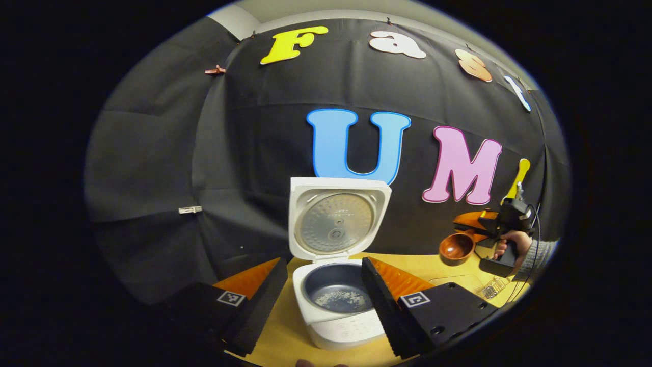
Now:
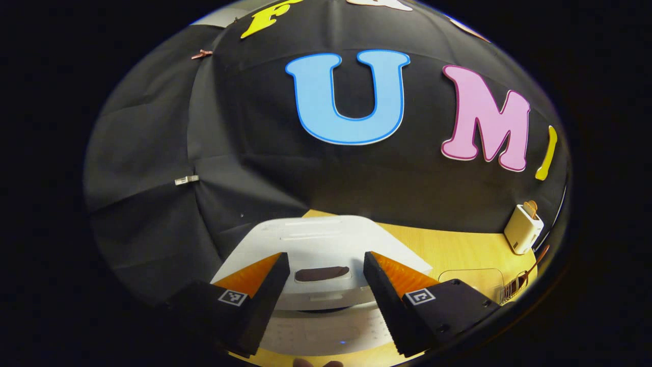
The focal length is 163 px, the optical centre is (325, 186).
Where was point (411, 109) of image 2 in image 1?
[404, 165]
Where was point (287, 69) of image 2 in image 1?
[308, 118]
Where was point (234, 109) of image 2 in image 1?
[245, 146]
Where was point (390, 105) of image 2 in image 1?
[389, 164]
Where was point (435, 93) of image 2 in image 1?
[424, 150]
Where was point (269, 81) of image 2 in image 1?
[287, 124]
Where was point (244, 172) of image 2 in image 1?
[247, 207]
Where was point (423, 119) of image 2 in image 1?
[411, 174]
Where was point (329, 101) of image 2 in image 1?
[342, 156]
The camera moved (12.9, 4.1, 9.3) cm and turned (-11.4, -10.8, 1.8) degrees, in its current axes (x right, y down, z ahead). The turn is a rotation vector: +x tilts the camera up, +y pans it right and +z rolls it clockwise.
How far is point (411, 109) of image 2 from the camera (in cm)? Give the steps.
Match in image 1: (404, 165)
Lens distortion: too large to triangulate
Estimated depth ≈ 30.9 cm
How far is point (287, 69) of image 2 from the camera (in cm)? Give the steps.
Match in image 1: (308, 118)
Lens distortion: too large to triangulate
Estimated depth ≈ 35.0 cm
